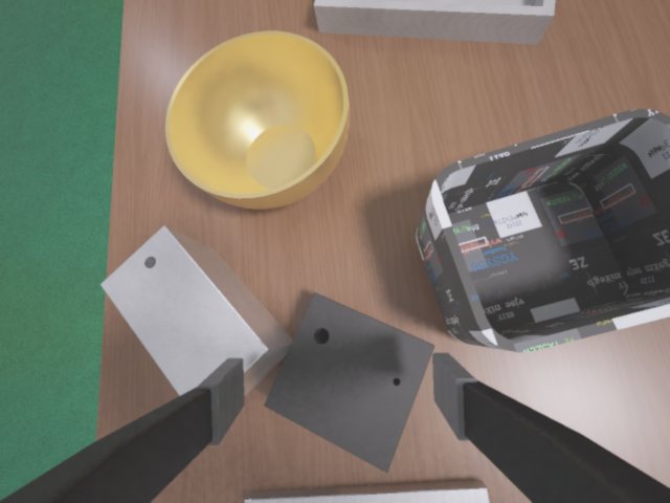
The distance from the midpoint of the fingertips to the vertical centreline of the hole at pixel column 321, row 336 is 1 inch.
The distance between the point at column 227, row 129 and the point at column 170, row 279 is 5 inches.
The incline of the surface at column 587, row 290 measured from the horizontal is 0 deg.
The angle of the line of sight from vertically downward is 15 deg.
